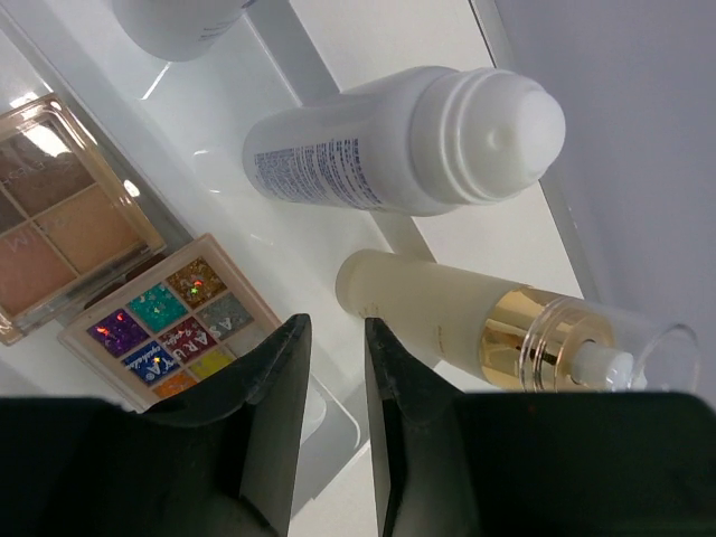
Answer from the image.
what is distance of the gold collar at (506, 336) to the camera
Answer in mm. No need to be exact. Format: JSON
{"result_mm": 156}
Does the surface at (141, 189) or the white bottle at (403, 140) sit farther from the camera? Format: JSON
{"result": "surface at (141, 189)"}
distance camera the white tray at (319, 73)
Answer in mm. No need to be exact. Format: JSON
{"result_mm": 194}
Can you tell how far the glitter palette at (173, 330) is from the camera (mm)? No need to be exact. Format: JSON
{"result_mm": 181}
Give me the range from the camera to the surface at (636, 298). Answer in mm. No need to be exact. Format: JSON
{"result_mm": 406}
distance from camera to the neutral palette at (56, 224) (mm)? No need to be exact. Format: JSON
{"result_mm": 161}
